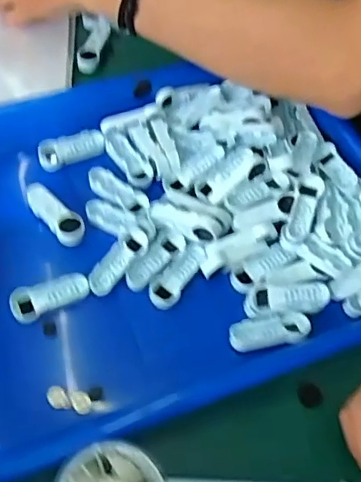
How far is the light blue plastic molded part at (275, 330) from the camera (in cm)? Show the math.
Edge pixels: (229, 338), (311, 325)
Actual span: about 5.3 cm
Span in the image = sqrt((311 - 229)^2 + (338 - 325)^2) = 83 px
Focal length: about 540 px
Depth = focal length * actual span / span in the image = 540 * 5.3 / 83 = 34.5 cm
